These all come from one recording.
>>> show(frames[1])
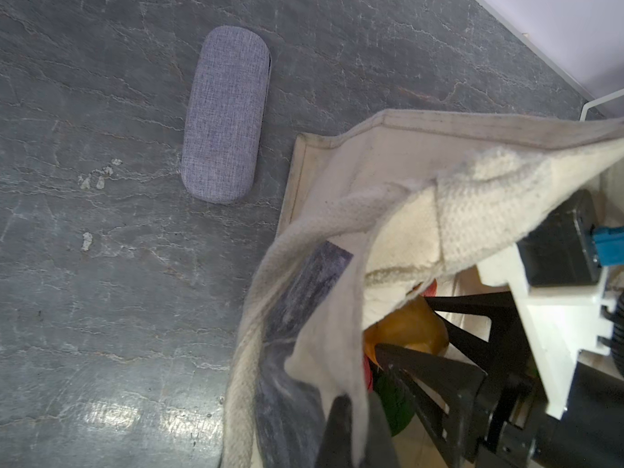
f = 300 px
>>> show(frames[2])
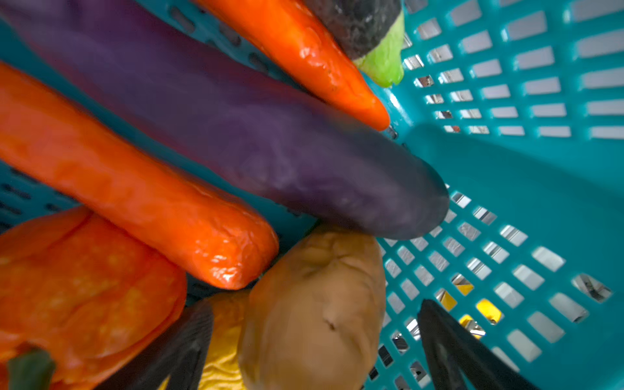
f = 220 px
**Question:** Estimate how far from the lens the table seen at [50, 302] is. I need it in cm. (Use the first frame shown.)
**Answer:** Roughly 27.5 cm.

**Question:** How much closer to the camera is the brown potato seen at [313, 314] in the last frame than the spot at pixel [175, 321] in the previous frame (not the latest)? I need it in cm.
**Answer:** 22.6 cm.

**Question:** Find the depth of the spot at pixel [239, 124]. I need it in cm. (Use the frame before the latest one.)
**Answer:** Roughly 29.0 cm.

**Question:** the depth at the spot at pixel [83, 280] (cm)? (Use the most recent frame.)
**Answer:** Roughly 6.8 cm.

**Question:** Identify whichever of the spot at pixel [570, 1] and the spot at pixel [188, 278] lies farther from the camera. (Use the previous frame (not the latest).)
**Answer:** The spot at pixel [570, 1].

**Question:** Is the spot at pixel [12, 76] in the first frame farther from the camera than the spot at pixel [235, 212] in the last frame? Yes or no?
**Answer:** Yes.

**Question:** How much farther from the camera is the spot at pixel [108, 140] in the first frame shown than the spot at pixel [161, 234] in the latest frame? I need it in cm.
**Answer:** 21.2 cm.

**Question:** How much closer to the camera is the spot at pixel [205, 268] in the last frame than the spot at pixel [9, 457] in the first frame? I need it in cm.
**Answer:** 17.4 cm.

